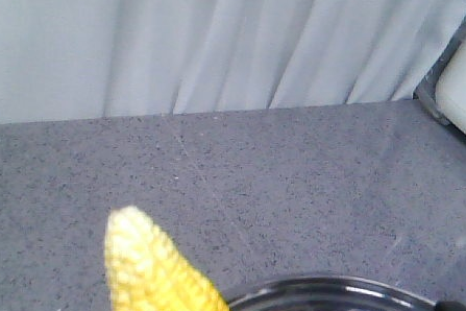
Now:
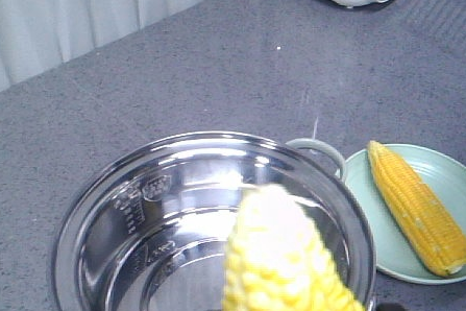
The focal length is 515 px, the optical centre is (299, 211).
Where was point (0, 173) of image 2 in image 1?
[41, 223]
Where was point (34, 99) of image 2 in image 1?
[124, 143]
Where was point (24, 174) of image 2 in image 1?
[72, 235]
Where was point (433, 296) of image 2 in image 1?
out of view
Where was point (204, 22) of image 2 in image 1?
[342, 126]
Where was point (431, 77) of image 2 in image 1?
out of view
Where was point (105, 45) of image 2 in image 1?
[227, 112]
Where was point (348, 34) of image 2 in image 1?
out of view
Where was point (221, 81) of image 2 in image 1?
[350, 200]
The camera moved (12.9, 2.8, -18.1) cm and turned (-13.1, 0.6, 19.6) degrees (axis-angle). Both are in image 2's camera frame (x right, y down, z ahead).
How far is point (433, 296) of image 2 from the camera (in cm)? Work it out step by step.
Match in image 1: out of view, so can't triangulate
Depth ≈ 52.6 cm
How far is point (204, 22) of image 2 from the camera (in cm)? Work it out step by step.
Match in image 1: (342, 126)
Lens distortion: small
Without the rotation = (342, 126) rotated by (13.1, -0.6, -19.6) degrees = (285, -9)
Disparity in x = 285 − 204 = 81 px
Pixels from centre = 285 − 299 = -14 px
Depth = (focal length × move right − pixels from centre × move ahead) / disparity = (515 × 12.9 − (-14) × (-18.1)) / 81 = (6643.5 − 253.4) / 81 = 6390.1 / 81 = 78.9 cm
